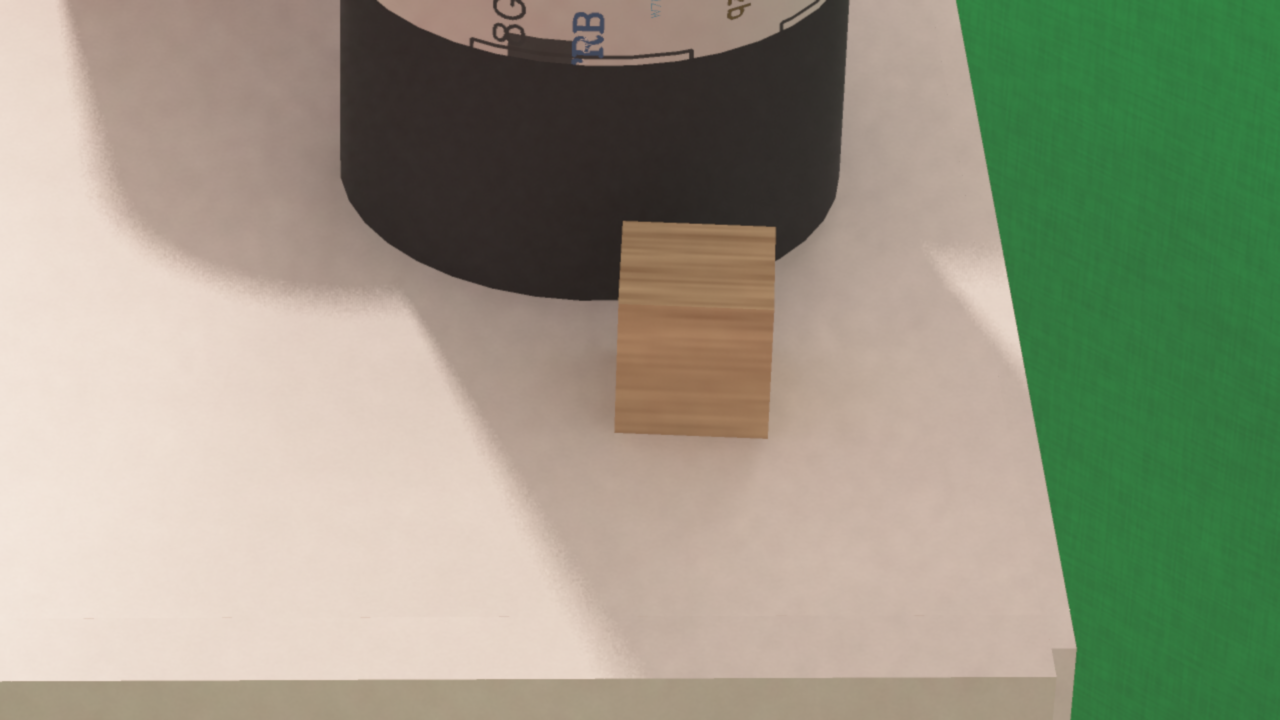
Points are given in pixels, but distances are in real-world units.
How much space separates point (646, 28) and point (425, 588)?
9.1cm

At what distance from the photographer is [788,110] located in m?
0.82

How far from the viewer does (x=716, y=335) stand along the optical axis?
0.78 metres

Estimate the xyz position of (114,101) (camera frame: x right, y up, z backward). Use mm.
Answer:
(-81, 40, -864)

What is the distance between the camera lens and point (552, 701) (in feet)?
2.44

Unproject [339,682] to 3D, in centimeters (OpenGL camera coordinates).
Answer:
(-4.0, -4.3, -74.2)

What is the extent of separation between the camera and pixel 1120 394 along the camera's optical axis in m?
1.48

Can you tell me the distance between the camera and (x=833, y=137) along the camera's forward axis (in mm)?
837

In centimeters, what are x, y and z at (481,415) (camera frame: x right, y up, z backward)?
(-2.2, -0.8, -79.5)

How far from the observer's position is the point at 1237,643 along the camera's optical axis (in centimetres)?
148.3

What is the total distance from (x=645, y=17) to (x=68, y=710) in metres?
0.13

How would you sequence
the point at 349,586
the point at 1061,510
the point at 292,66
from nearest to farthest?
the point at 349,586 < the point at 292,66 < the point at 1061,510

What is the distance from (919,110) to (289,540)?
0.492 ft

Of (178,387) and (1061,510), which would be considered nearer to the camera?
(178,387)

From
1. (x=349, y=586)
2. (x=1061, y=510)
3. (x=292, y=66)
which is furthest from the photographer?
(x=1061, y=510)

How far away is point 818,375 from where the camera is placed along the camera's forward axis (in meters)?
0.81

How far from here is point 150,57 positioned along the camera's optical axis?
0.88 m

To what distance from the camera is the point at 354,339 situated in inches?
31.91

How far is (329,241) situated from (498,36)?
0.05 m

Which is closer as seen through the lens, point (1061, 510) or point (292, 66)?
point (292, 66)

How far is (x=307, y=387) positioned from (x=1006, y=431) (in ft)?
0.33

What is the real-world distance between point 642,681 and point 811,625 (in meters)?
0.03
